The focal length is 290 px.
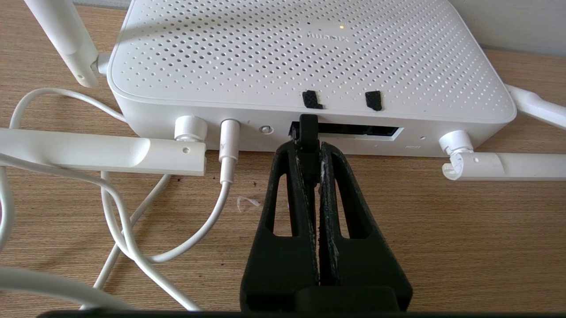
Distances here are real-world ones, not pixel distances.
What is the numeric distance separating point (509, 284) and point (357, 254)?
0.348 feet

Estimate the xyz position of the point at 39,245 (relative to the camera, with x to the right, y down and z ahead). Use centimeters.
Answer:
(-9.5, 3.3, 11.0)

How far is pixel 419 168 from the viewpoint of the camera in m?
0.16

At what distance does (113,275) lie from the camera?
0.11 meters

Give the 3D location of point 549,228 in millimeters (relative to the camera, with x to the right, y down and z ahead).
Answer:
(140, 35, 149)

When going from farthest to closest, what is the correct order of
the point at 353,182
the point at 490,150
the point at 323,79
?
the point at 490,150 > the point at 323,79 > the point at 353,182

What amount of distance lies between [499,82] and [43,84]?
0.24 m

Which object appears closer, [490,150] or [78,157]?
[78,157]

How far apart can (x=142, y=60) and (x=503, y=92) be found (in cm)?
17.8

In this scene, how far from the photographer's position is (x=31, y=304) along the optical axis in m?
0.10

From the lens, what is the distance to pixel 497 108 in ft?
0.47

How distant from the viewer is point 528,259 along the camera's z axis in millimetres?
139

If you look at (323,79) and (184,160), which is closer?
(184,160)

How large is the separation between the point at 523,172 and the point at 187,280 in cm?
16.0

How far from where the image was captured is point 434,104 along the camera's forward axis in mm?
136

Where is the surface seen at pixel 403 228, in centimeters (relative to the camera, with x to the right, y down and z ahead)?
(5.8, 3.2, 13.7)

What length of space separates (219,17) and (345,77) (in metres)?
0.07

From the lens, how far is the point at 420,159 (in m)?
0.16

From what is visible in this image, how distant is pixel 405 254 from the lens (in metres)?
0.13

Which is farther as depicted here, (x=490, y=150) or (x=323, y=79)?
(x=490, y=150)

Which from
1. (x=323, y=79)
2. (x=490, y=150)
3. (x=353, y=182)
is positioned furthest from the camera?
(x=490, y=150)

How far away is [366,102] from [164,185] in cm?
9.9

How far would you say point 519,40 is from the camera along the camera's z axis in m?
0.23
